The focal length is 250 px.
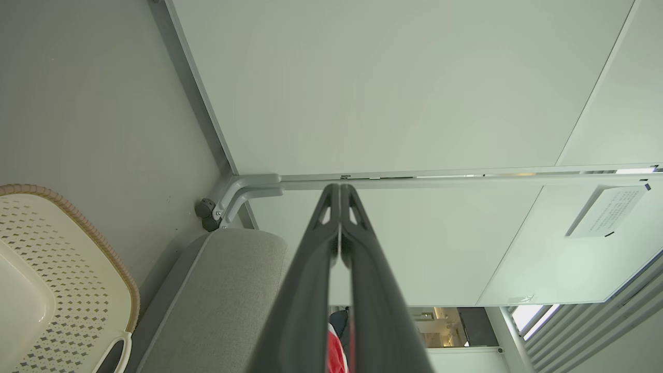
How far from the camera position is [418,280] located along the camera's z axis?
1352 millimetres

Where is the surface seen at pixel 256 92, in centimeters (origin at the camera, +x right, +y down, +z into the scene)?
(-22.8, -25.4, 75.8)

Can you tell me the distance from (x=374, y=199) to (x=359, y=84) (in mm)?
458

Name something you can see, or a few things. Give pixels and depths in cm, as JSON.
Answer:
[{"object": "basket", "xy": [62, 280], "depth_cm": 39.1}]

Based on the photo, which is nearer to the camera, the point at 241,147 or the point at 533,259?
the point at 241,147

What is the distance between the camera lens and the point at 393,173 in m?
0.927

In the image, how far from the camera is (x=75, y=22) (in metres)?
0.454

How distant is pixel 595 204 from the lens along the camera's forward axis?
3.290 feet

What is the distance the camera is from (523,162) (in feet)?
2.844

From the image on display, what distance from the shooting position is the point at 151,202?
641 mm

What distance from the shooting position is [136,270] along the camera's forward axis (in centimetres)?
58.7

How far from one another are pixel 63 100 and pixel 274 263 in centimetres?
54.1

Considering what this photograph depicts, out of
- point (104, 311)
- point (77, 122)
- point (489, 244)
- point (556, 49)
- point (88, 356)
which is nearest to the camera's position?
point (88, 356)

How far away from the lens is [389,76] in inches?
28.00

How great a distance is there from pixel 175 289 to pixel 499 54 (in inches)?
39.23

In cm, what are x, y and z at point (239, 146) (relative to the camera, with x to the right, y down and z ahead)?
(-32.3, -10.9, 87.8)

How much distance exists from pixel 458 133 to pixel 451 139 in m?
0.028

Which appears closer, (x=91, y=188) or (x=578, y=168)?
(x=91, y=188)
